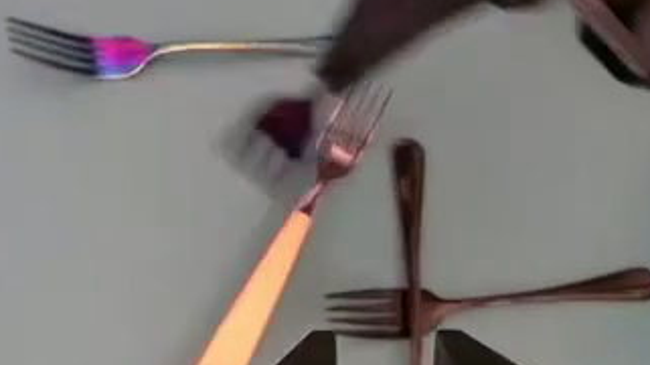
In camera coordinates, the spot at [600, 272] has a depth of 0.370 m.
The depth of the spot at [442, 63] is 0.405 m.
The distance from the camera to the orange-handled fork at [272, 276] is 0.304 m.
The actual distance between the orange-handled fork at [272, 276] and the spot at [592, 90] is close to 0.259 m.
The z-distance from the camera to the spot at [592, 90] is 0.433 m.
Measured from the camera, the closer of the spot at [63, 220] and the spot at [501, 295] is the spot at [63, 220].
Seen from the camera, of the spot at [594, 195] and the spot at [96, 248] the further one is the spot at [594, 195].
